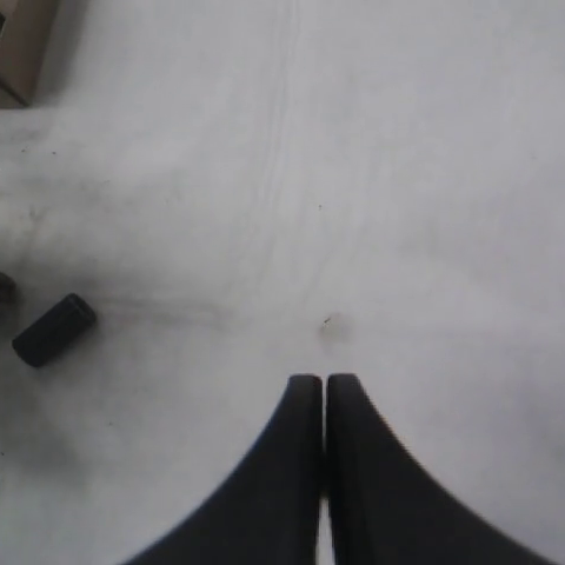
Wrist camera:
Tell me the width of the sleeve at (x=55, y=328) in the real world.

19 mm

